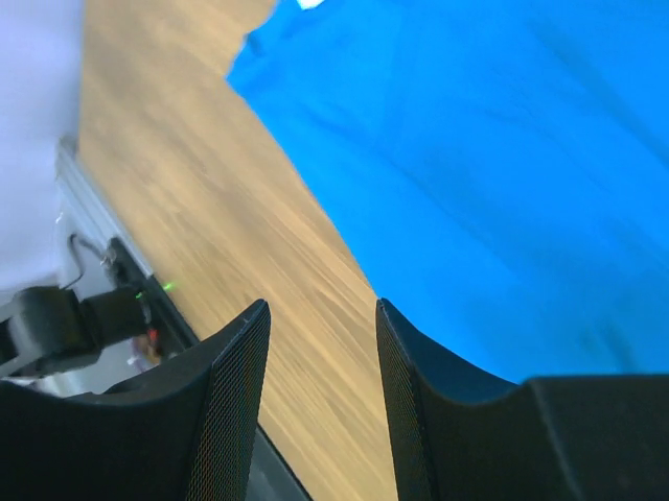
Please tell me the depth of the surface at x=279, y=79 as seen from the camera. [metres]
~0.271 m.

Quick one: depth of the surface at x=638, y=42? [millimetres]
~148 mm.

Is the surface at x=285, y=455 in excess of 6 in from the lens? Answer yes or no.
Yes.

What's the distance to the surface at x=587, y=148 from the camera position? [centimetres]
~16.5 cm.

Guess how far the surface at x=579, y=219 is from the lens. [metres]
~0.172 m.

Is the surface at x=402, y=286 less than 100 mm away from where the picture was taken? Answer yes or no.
No.

